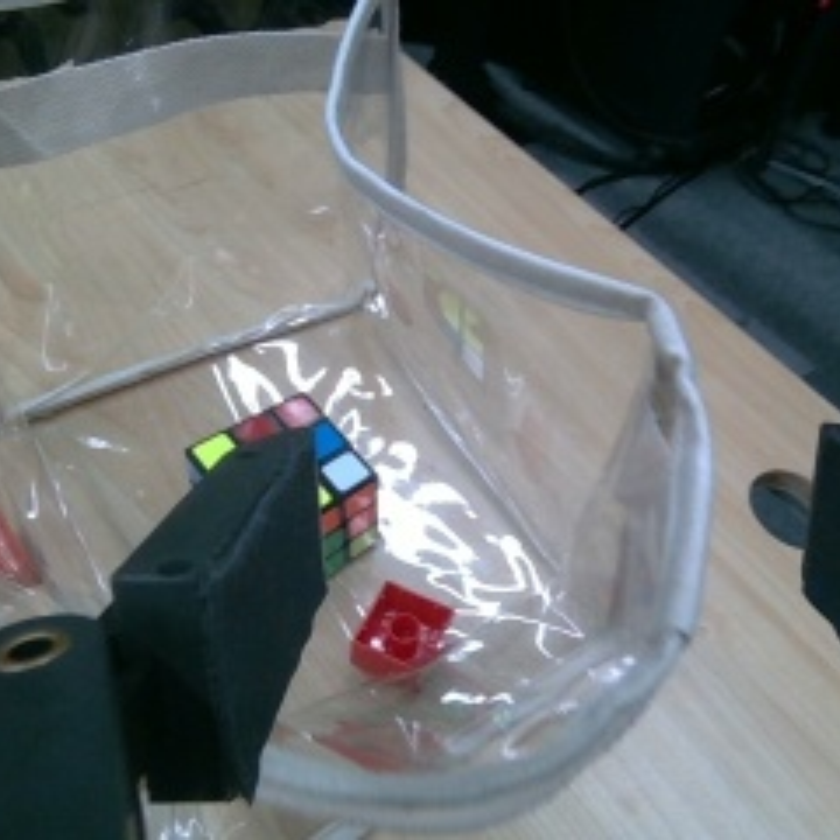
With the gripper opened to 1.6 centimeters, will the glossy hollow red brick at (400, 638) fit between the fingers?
nope
